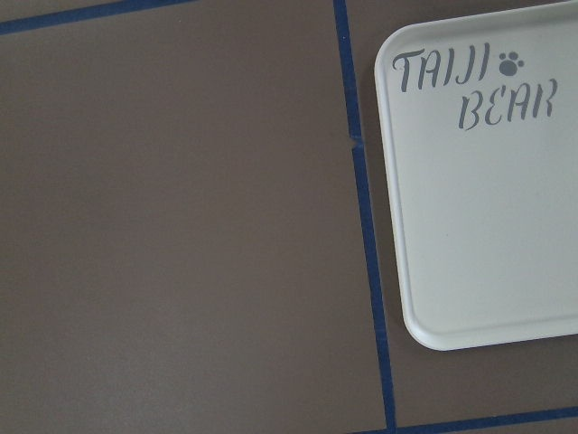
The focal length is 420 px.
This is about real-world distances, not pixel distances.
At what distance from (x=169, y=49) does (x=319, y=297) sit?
24.4 centimetres

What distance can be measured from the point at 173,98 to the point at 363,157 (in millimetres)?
166

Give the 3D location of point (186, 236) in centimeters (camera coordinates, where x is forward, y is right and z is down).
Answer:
(36.6, -9.0, 1.5)

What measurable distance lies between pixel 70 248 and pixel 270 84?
0.739 ft

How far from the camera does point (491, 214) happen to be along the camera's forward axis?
0.352 meters

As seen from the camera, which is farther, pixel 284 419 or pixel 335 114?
pixel 284 419

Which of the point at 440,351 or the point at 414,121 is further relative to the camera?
the point at 440,351

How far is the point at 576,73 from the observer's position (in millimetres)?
335

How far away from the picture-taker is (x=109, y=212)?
0.366 meters

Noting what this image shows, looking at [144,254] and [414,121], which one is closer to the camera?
[414,121]

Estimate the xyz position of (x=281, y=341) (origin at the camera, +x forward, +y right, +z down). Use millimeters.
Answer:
(373, -7, 108)

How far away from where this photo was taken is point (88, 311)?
0.377 meters

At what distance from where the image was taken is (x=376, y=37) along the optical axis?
1.112ft

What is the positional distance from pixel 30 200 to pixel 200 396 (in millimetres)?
230

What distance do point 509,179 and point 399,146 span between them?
0.095 meters

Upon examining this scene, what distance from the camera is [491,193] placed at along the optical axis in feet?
1.148

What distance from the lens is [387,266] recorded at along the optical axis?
0.361 metres

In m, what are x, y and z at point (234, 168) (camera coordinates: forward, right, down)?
(0.357, -0.047, -0.043)

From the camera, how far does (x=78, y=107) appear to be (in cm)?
35.6

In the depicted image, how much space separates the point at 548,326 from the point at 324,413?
20.9cm

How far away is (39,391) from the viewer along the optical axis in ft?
1.272
